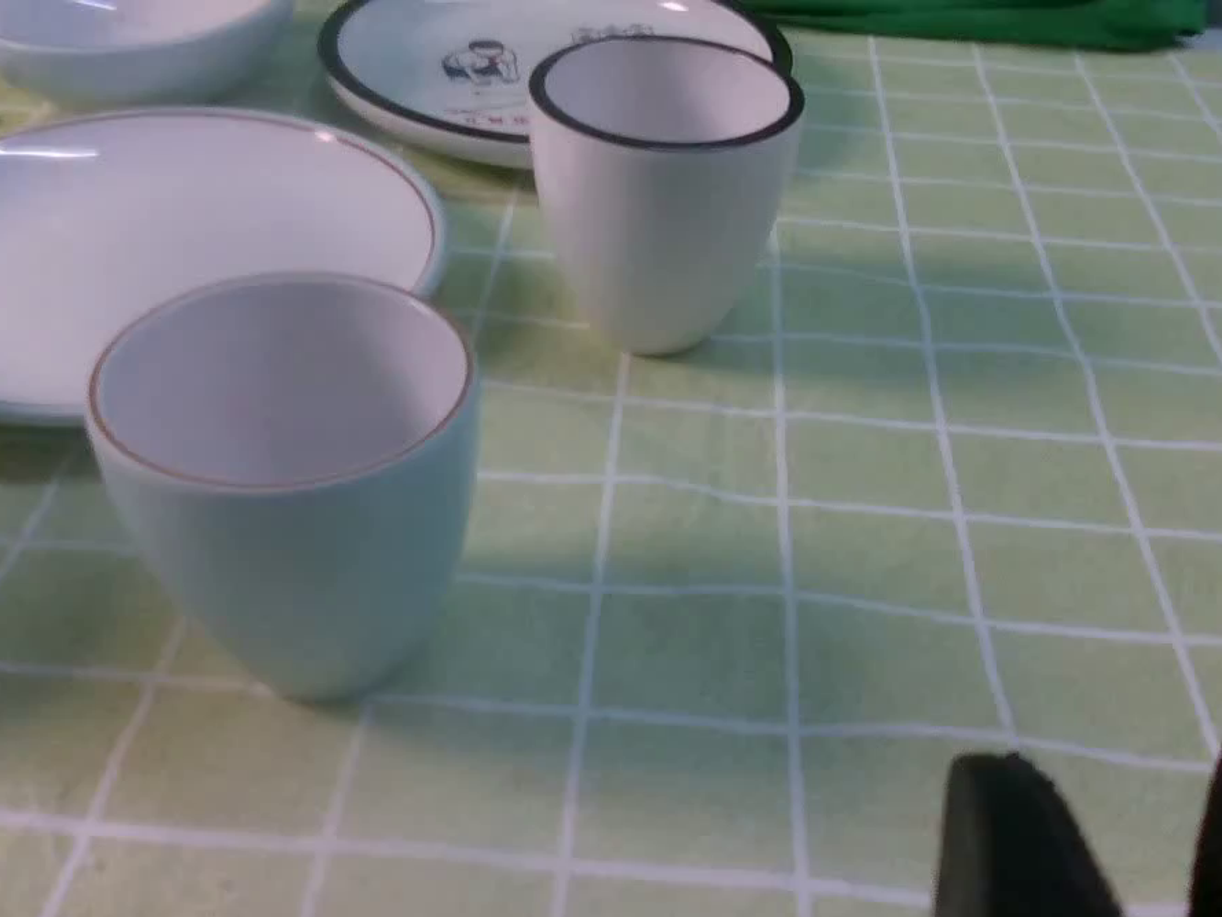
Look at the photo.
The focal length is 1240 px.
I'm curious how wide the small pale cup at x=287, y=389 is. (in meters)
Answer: About 0.067 m.
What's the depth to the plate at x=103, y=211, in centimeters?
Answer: About 41.5 cm.
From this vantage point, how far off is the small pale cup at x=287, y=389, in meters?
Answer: About 0.280 m.
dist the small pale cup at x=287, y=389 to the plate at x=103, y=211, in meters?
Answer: About 0.184 m.
